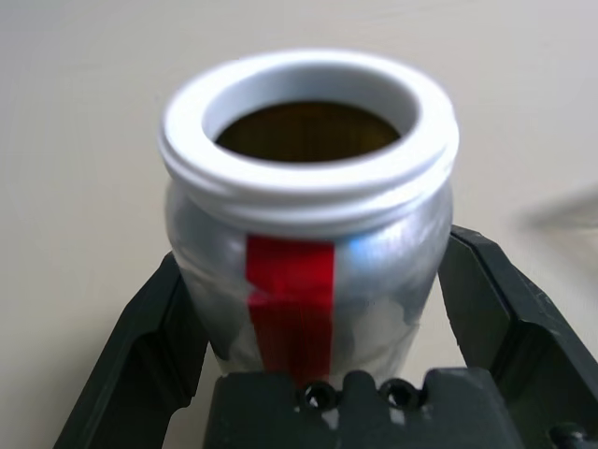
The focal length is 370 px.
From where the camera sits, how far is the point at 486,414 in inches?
2.25

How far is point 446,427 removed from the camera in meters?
0.056

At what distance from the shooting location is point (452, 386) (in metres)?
0.062

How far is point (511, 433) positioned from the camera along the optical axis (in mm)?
55

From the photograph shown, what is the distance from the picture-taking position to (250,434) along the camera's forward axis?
0.186 ft

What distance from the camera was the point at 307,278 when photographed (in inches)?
2.57

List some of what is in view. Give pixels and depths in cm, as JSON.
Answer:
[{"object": "upright open bottle", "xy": [299, 281], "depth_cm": 6.5}]

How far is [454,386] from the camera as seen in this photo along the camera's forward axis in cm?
6.2
